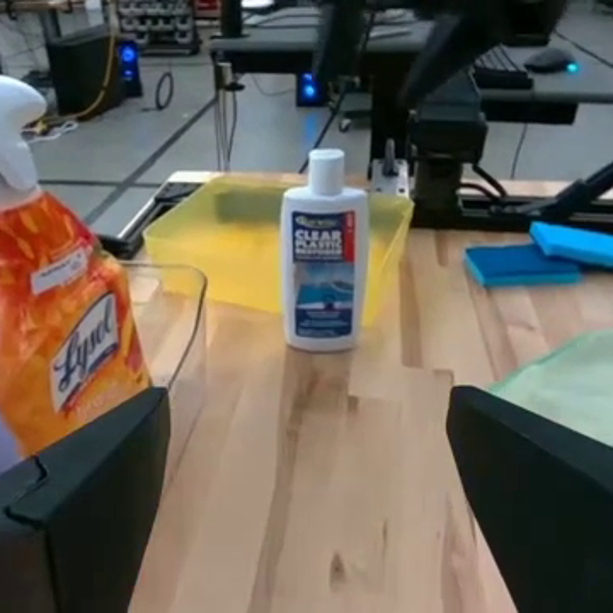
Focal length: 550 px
**Which sits closer to the camera, the orange spray bottle located at (55, 355) or the yellow tray located at (217, 235), in this frame?
(1) the yellow tray
(2) the orange spray bottle**
(2)

**How far is the yellow tray located at (217, 235) away from the small white bottle located at (322, 213)?
(1) 28.5 cm
(2) 18.8 cm**
(1)

**Before I do anything, I need to know how wide the small white bottle located at (322, 213) is.
(1) 4.9 cm
(2) 9.8 cm
(3) 7.0 cm
(4) 13.8 cm**
(3)

**Quick check: how far is the orange spray bottle located at (55, 355) from the blue sponge located at (581, 246)?
(1) 55.0 cm
(2) 107.8 cm
(3) 150.9 cm
(4) 77.0 cm**
(1)

